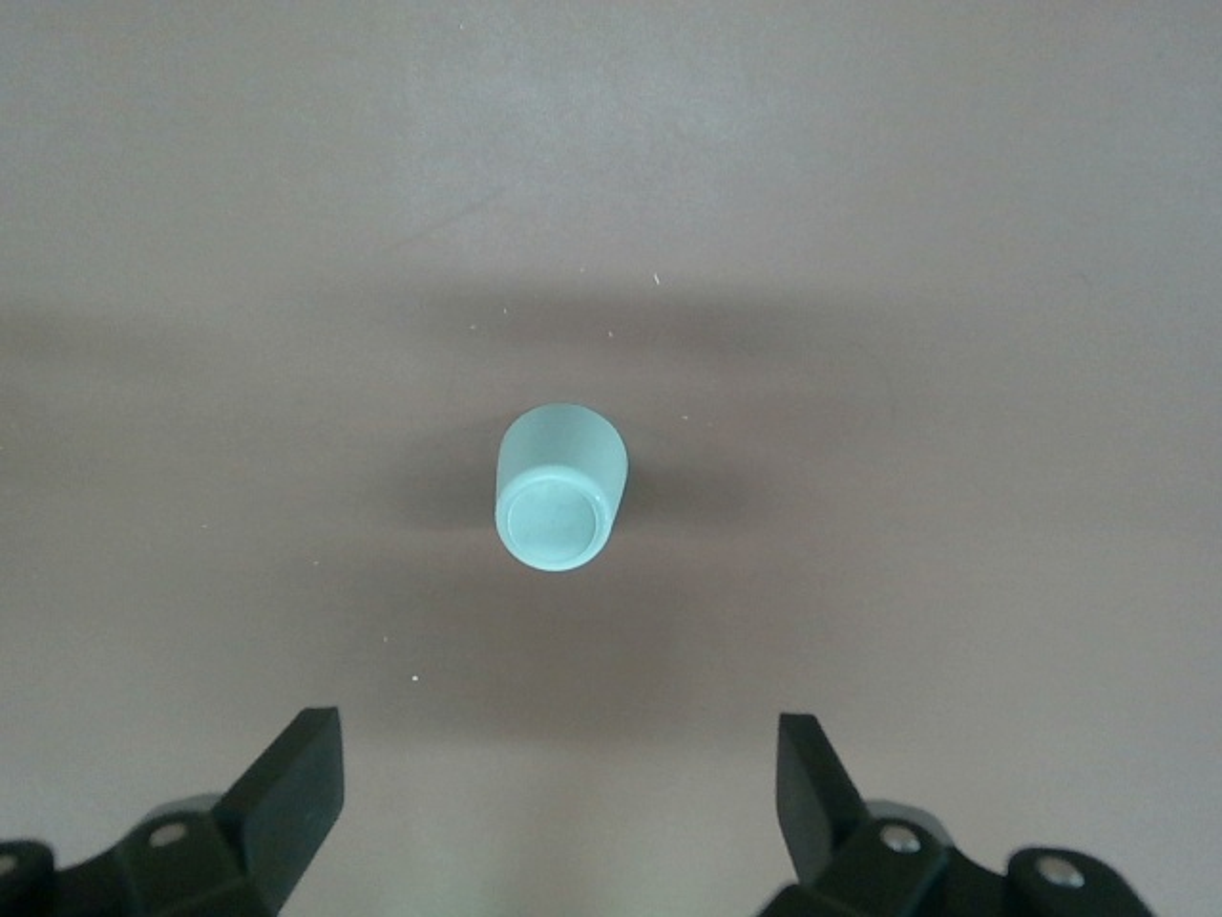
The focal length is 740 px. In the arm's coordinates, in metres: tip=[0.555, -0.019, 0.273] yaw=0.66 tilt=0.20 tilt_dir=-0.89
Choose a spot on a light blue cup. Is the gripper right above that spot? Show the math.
Light blue cup: at (562, 467)
Where the gripper would land: (588, 433)
Offset right in the image ≈ -0.012 m
Offset up in the image ≈ -0.004 m
Image right, in the arm's axes = (cos(yaw), sin(yaw)) = (cos(0.66), sin(0.66)) = (0.790, 0.613)
Image up, in the arm's axes = (-sin(yaw), cos(yaw)) = (-0.613, 0.790)
Move = offset right * image right + offset up * image up = -0.012 * (0.790, 0.613) + (-0.004) * (-0.613, 0.790) = (-0.007, -0.011) m
New position = tip + move = (0.555, -0.019) + (-0.007, -0.011) = (0.548, -0.030) m
Distance to move = sqrt((-0.007)^2 + (-0.011)^2) = 0.013 m
Lined up (within 0.02 m)? 0.013 < 0.02, so yes
